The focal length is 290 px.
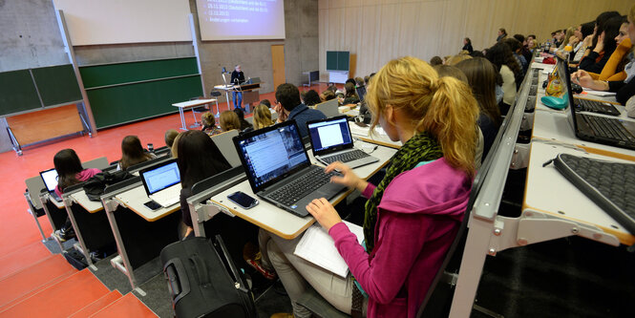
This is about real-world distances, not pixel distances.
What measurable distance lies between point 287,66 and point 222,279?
1134cm

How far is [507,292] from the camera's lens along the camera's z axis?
1792mm

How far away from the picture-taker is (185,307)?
44.4 inches

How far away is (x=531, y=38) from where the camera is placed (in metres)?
7.15

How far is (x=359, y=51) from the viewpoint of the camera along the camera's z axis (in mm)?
12062

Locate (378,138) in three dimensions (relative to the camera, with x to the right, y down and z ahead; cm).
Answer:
(50, -16, 235)

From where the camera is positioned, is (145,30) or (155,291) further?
(145,30)

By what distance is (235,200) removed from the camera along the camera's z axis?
4.63ft

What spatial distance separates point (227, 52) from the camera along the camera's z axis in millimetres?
9445

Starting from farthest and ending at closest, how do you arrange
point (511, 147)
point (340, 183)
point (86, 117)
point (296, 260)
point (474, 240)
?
point (86, 117), point (340, 183), point (296, 260), point (511, 147), point (474, 240)

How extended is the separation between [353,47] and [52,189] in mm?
11092

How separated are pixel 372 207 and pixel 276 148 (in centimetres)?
71

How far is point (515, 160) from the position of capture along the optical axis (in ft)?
3.57

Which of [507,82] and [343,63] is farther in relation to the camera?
[343,63]

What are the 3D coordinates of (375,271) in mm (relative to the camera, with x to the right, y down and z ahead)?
(187, 361, 930)

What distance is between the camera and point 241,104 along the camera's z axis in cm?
873

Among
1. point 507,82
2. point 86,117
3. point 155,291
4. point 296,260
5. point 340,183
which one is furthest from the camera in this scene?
point 86,117

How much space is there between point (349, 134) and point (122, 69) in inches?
285

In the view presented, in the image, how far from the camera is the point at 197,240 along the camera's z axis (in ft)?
4.72

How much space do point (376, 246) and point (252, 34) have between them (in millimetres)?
10337

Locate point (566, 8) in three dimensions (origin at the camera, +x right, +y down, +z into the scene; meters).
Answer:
(7.26, -4.40, 8.45)

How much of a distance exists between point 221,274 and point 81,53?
773 cm

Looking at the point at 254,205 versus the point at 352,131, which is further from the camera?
the point at 352,131
